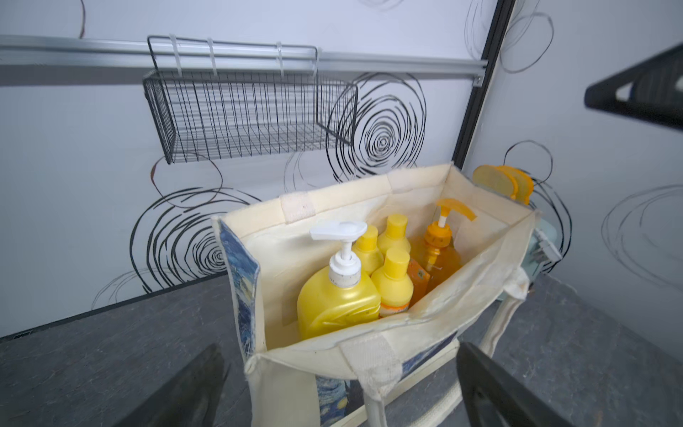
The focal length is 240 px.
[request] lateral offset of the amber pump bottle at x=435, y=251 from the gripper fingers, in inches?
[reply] Looks like 5.6 in to the right.
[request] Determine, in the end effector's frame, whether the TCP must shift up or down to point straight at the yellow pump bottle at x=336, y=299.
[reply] It's down in the gripper's frame.
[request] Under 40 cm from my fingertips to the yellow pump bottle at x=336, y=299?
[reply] yes
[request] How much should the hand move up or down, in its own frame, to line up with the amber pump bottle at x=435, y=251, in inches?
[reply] Go 4.5 in down.
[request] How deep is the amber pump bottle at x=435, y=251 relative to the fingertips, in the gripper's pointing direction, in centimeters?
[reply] That'd be 23.1 cm.
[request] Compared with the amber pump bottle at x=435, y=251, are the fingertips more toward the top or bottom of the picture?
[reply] The fingertips are nearer the bottom of the picture than the amber pump bottle at x=435, y=251.
